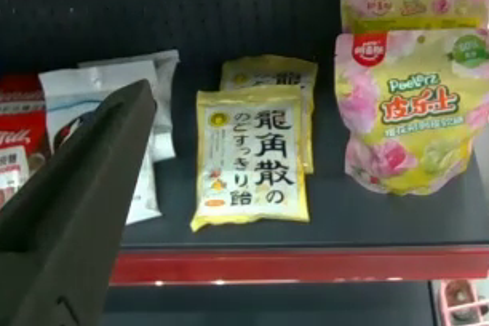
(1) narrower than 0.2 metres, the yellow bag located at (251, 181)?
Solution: Yes.
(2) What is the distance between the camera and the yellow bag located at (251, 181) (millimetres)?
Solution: ~600 millimetres.
